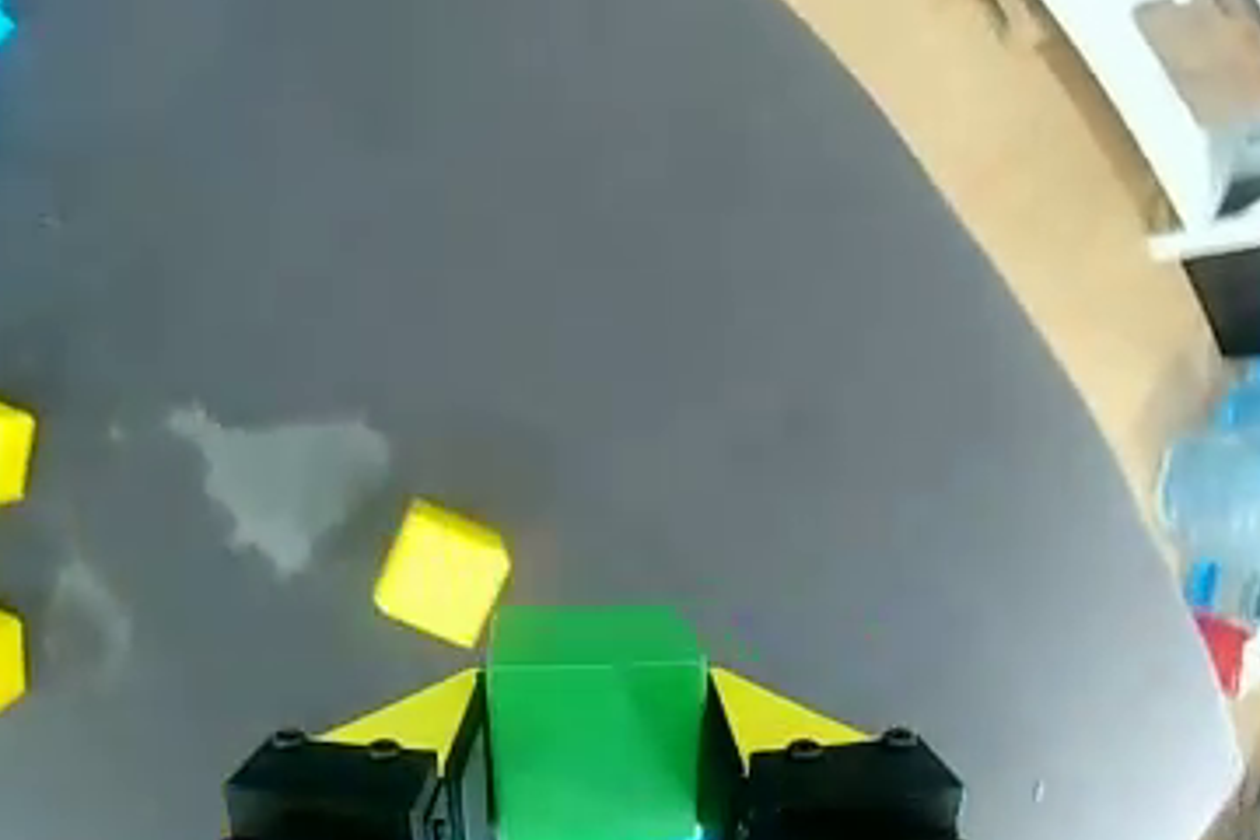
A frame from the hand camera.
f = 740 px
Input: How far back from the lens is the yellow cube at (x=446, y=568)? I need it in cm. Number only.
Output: 20.2
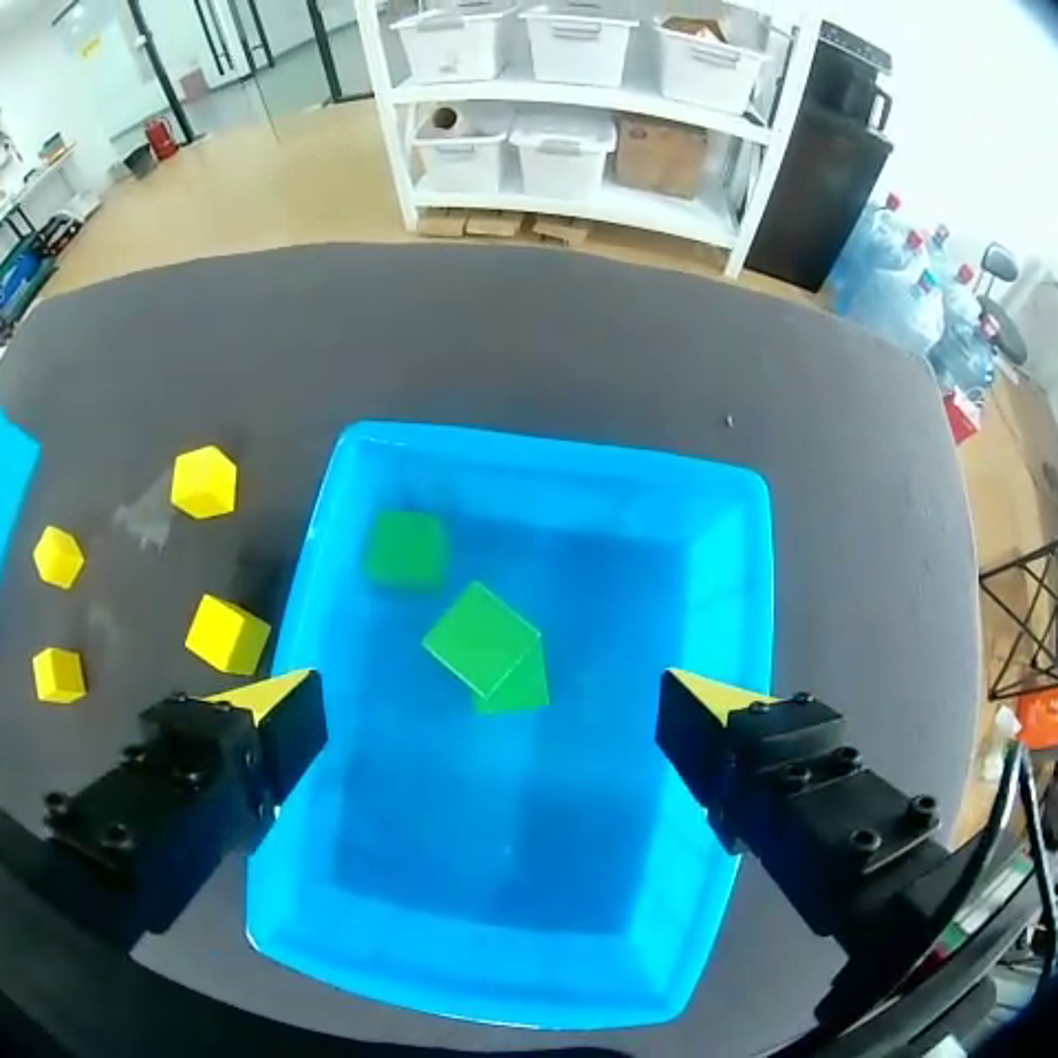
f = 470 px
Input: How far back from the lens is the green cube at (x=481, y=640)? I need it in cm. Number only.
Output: 14.9
